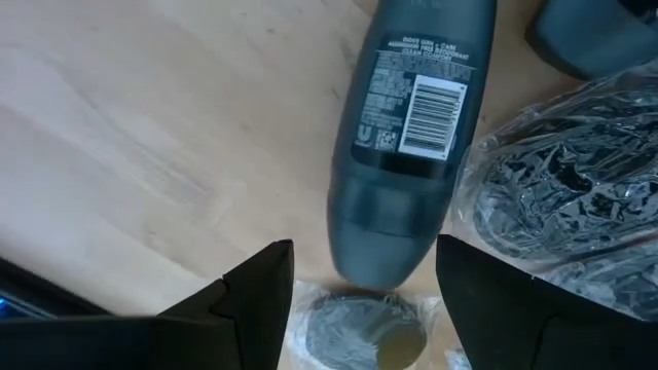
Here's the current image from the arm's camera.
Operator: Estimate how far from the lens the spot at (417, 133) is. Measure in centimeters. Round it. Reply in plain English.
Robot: The depth of the spot at (417, 133) is 10 centimeters.
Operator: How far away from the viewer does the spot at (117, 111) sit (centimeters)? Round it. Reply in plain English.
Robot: Seen from the camera, the spot at (117, 111) lies at a depth of 15 centimeters.
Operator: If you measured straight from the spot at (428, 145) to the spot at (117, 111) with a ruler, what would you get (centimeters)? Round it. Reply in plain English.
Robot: The direct distance between the spot at (428, 145) and the spot at (117, 111) works out to 14 centimeters.
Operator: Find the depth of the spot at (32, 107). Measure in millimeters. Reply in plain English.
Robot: The range from the camera to the spot at (32, 107) is 158 millimeters.
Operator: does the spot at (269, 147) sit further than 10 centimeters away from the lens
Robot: Yes.
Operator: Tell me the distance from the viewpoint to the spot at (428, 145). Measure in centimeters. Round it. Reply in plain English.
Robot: The spot at (428, 145) lies at roughly 10 centimeters from the camera.
